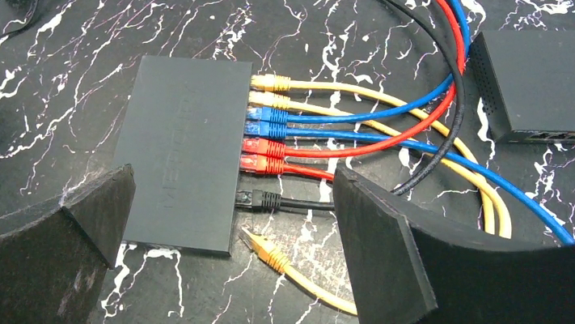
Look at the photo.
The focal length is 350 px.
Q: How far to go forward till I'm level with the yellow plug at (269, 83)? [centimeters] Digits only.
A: 14.6
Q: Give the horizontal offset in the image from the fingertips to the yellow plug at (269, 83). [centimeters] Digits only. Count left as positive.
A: -2.7
